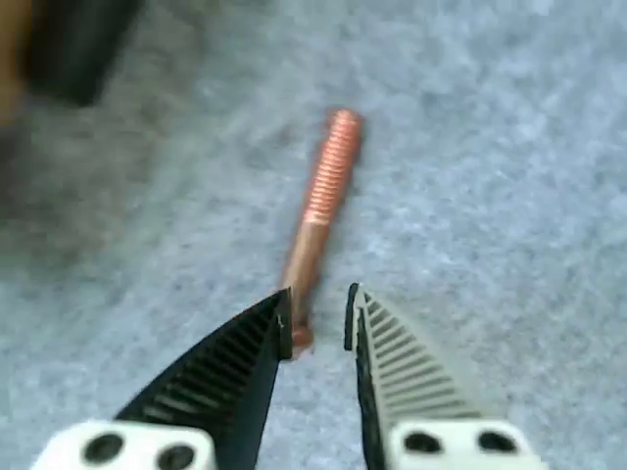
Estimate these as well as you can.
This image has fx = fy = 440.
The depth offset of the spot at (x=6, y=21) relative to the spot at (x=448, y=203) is -35 millimeters.
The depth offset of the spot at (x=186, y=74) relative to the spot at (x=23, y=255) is -24 millimeters.
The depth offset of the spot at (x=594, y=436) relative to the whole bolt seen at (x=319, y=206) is 35 millimeters.
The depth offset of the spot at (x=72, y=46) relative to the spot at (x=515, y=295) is -40 millimeters.
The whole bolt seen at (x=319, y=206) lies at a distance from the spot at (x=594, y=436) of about 133 millimeters.
